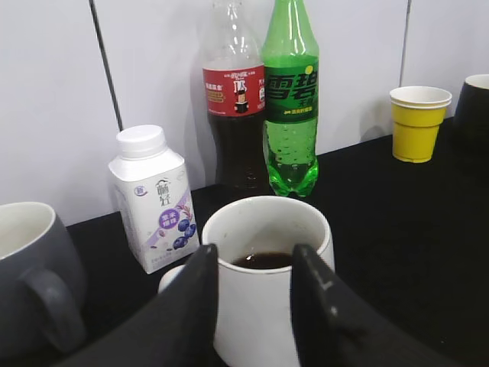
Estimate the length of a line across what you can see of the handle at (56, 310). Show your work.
True size ≈ 5.5 cm
Edges: (40, 268), (71, 350)
Apparent size = √((71 − 40)² + (350 − 268)²) = 88 px
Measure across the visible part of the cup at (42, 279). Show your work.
True size ≈ 10.0 cm
Edges: (42, 203), (42, 345)
Apparent size = 345 − 203 = 142 px
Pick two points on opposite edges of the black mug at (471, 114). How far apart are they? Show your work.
True size ≈ 10.3 cm
Edges: (471, 76), (471, 150)
Apparent size = 150 − 76 = 74 px
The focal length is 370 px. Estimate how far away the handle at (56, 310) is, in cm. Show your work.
Distance = focal length × true size ÷ apparent size = 370 × 5.5 ÷ 88 = 23.1 cm
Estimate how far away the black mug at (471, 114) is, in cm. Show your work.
Distance = focal length × true size ÷ apparent size = 370 × 10.3 ÷ 74 = 51.5 cm
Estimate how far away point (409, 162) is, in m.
0.484
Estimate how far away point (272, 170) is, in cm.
41.9
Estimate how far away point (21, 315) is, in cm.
24.5
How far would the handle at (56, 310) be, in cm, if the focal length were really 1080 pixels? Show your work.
Distance = focal length × true size ÷ apparent size = 1080 × 5.5 ÷ 88 = 67.5 cm
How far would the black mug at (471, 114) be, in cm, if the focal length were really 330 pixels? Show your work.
Distance = focal length × true size ÷ apparent size = 330 × 10.3 ÷ 74 = 45.9 cm
